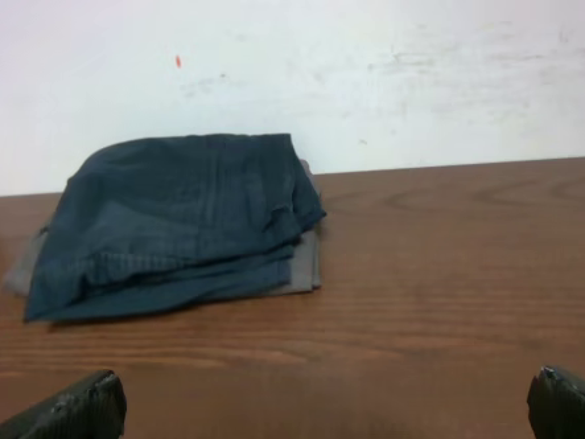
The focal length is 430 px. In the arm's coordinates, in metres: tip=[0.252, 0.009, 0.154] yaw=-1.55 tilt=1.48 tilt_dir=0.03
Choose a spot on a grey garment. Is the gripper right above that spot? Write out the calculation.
Grey garment: at (307, 265)
Spot straight below the gripper: below the picture
Gap right in the picture ≈ -0.027 m
Gap up in the picture ≈ 0.266 m
Picture right, in the arm's axes = (cos(yaw), sin(yaw)) = (cos(-1.55), sin(-1.55)) = (0.021, -1.000)
Picture up, in the arm's axes = (-sin(yaw), cos(yaw)) = (1.000, 0.021)
Move = gap right × picture right + gap up × picture up = -0.027 × (0.021, -1.000) + 0.266 × (1.000, 0.021) = (0.265, 0.033) m
Goal = tip + move = (0.252, 0.009) + (0.265, 0.033) = (0.517, 0.042) m
Length of the move = √(0.265² + 0.033²) = 0.267 m
Lined up (within 0.02 m)? 0.267 ≥ 0.02, so no
